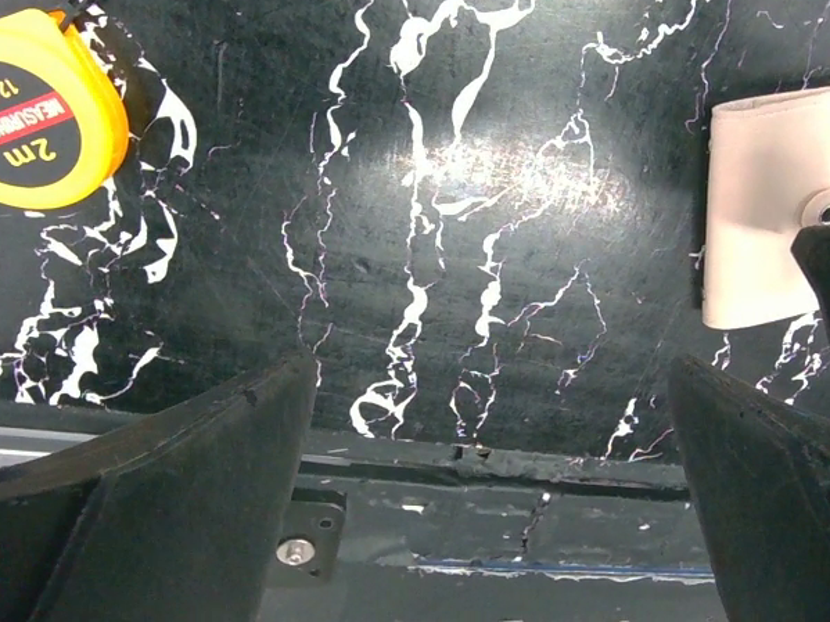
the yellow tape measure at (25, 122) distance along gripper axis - 8 centimeters.
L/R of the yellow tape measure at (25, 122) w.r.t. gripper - Left.
